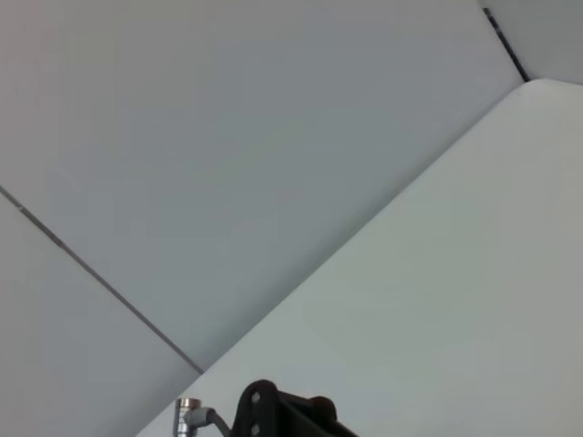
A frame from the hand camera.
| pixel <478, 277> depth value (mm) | 583 |
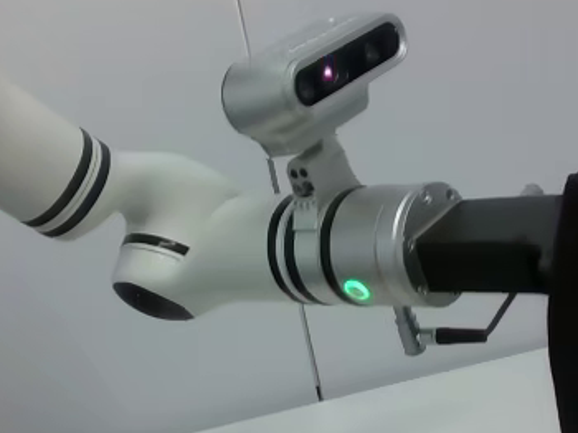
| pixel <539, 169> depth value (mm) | 858 |
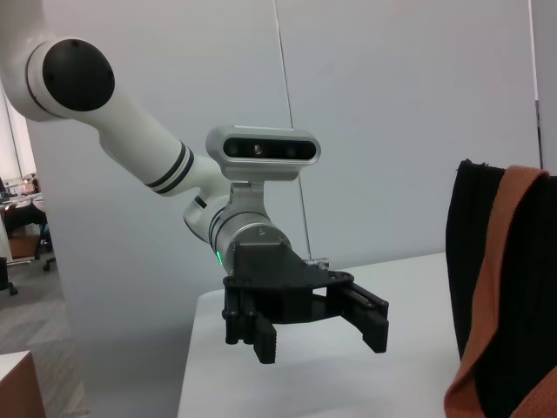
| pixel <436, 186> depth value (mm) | 872 |
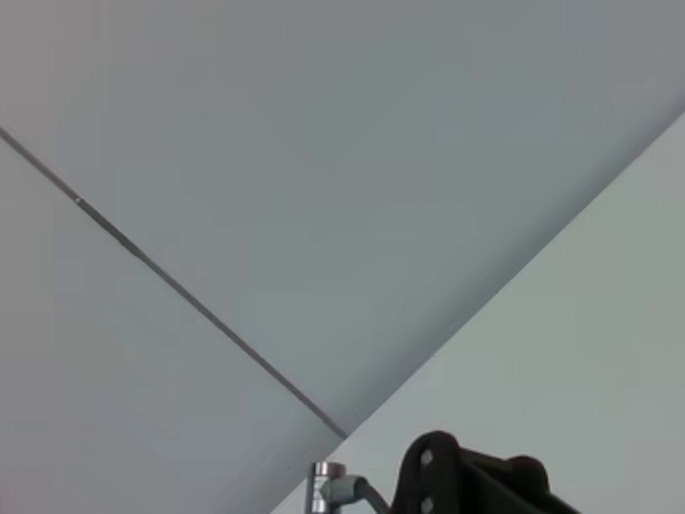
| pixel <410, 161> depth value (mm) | 702 |
